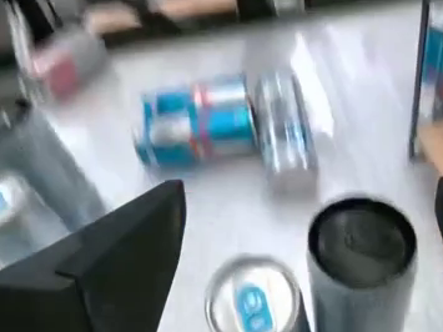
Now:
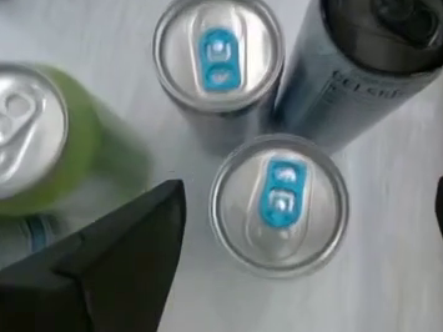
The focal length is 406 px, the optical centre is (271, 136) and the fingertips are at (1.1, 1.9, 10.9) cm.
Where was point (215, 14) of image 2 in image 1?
[245, 277]
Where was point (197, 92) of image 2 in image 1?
out of view
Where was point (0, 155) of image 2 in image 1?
out of view
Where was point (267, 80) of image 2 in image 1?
[292, 317]
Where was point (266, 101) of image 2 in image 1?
out of view
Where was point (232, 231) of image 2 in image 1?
out of view
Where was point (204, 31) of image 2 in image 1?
[239, 292]
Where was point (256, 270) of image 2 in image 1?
out of view
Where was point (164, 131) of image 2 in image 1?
out of view
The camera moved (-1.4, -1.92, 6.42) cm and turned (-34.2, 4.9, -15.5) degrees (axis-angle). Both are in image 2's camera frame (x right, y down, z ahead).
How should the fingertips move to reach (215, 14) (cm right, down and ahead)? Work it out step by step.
Match in image 1: (245, 277)
Lens distortion: small
Without the rotation = (245, 277) rotated by (34.2, -4.9, 15.5) degrees = (207, 13)
Shift in x = 207 - 215 = -8 px, too small to triangulate
Depth ~ 16.5 cm
Right of the camera = (x - centre x) * depth / focal length = (215 - 271) * 16.5 / 406 = -2.3 cm
Down from the camera = (y - centre y) * depth / focal length = (14 - 136) * 16.5 / 406 = -5.0 cm
Offset = (right, down, depth) - fingertips = (-2.3, -5.0, 16.5) - (1.1, 1.9, 10.9) = (-3.4, -6.9, 5.6) cm
Would the fingertips close on that exact spot? no
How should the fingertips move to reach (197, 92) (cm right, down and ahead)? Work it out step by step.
Match in image 1: out of view, so can't triangulate
Depth ~ 16.0 cm
Right of the camera = (x - centre x) * depth / focal length = (197 - 271) * 16.0 / 406 = -2.9 cm
Down from the camera = (y - centre y) * depth / focal length = (92 - 136) * 16.0 / 406 = -1.7 cm
Offset = (right, down, depth) - fingertips = (-2.9, -1.7, 16.0) - (1.1, 1.9, 10.9) = (-4.0, -3.6, 5.1) cm
Would the fingertips close on that exact spot? no
